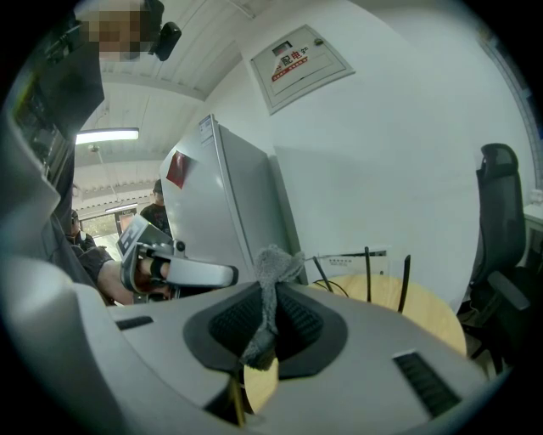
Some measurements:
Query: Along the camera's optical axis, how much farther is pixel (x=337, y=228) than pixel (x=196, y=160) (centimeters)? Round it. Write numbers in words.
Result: Nine centimetres
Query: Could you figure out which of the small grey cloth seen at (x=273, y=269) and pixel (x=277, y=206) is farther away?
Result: Pixel (x=277, y=206)
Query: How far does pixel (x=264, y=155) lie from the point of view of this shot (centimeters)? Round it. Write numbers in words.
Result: Eighty-five centimetres
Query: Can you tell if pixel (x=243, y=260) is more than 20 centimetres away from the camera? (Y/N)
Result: Y
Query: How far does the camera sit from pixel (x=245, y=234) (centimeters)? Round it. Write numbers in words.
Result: Forty-eight centimetres
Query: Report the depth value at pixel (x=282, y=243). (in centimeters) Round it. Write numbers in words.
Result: Eighty-three centimetres
